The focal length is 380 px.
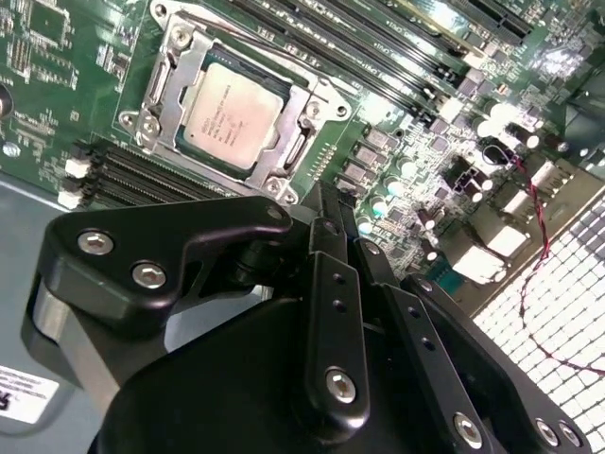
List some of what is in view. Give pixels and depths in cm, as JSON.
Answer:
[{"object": "cpu", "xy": [232, 113], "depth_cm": 18.2}]

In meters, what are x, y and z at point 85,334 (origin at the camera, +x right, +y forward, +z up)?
(-0.038, 0.066, -0.019)

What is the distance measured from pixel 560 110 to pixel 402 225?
9.7 centimetres

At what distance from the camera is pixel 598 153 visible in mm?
171

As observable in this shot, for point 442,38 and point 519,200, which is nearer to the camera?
point 442,38

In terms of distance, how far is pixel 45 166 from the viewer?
0.678 ft

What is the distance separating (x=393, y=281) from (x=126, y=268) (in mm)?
75

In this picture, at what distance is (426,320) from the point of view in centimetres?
9.4

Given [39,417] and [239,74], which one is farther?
[239,74]

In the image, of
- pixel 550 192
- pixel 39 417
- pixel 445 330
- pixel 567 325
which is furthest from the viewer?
pixel 550 192

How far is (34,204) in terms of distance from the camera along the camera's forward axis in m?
0.205

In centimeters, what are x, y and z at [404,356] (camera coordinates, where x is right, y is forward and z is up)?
(2.2, 8.1, -2.8)

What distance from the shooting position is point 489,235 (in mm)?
195

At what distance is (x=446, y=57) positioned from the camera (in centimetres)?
17.0

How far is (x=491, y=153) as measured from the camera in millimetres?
188

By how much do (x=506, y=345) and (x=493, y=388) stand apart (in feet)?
0.345

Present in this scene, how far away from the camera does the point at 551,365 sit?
0.156 m

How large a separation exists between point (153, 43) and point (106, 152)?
0.061 m
